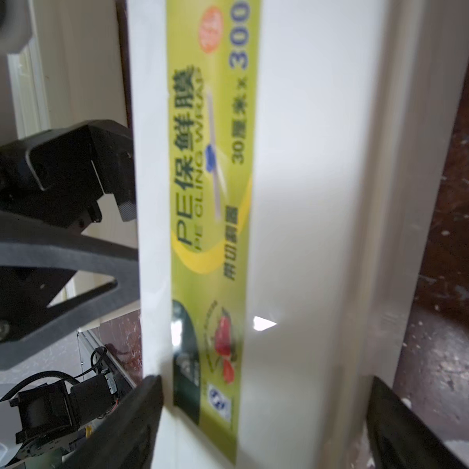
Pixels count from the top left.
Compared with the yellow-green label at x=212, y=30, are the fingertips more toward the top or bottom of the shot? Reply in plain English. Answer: The fingertips are nearer the bottom of the shot than the yellow-green label at x=212, y=30.
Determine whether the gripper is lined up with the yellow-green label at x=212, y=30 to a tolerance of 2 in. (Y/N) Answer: N
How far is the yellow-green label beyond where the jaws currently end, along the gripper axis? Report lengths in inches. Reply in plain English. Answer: The approach-axis offset between the TCP and the yellow-green label is 0.3 in.
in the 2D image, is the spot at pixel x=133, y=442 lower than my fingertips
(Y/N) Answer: Y.
